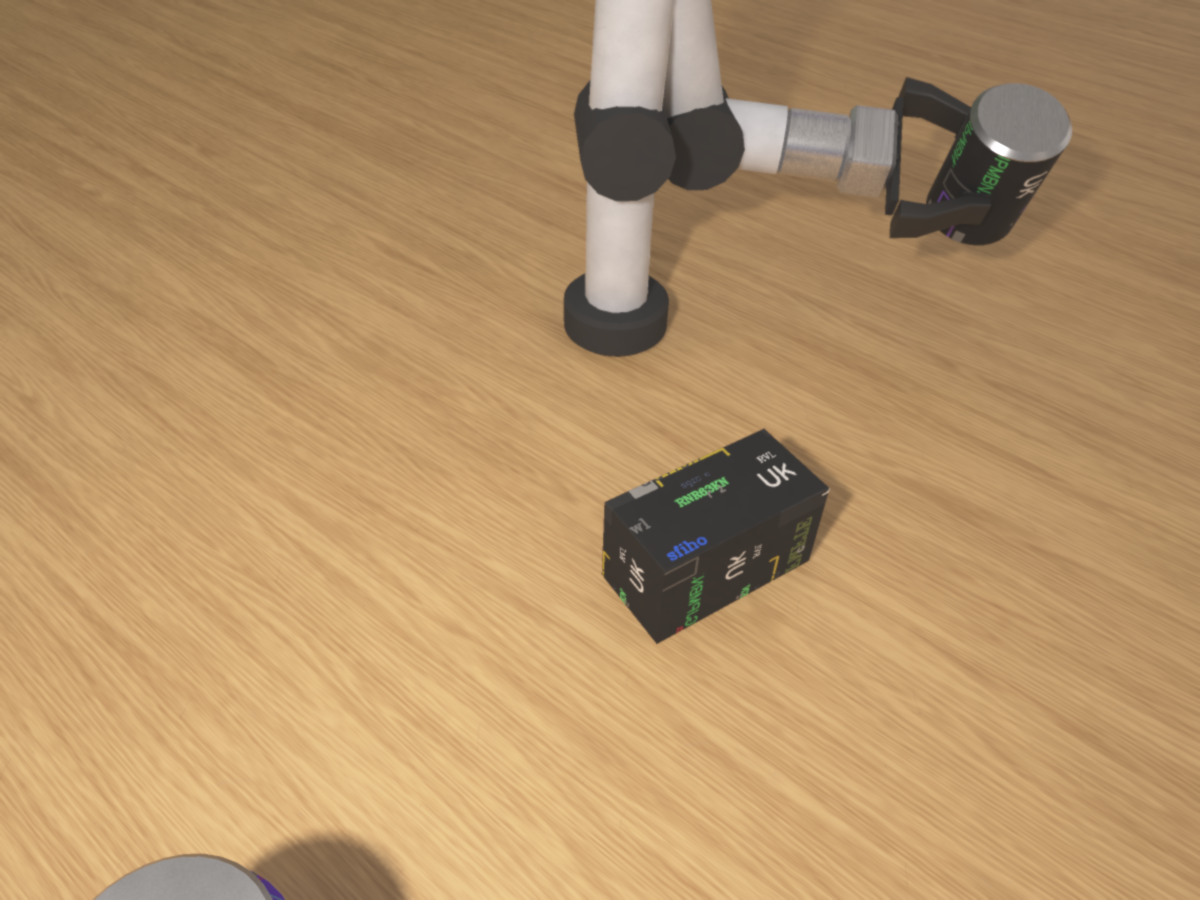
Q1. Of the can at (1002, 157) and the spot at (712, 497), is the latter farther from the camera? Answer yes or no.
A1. No

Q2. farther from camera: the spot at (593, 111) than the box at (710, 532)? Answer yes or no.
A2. Yes

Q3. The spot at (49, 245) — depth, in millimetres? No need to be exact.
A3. Around 886 millimetres

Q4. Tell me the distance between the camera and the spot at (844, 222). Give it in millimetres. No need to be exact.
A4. Around 947 millimetres

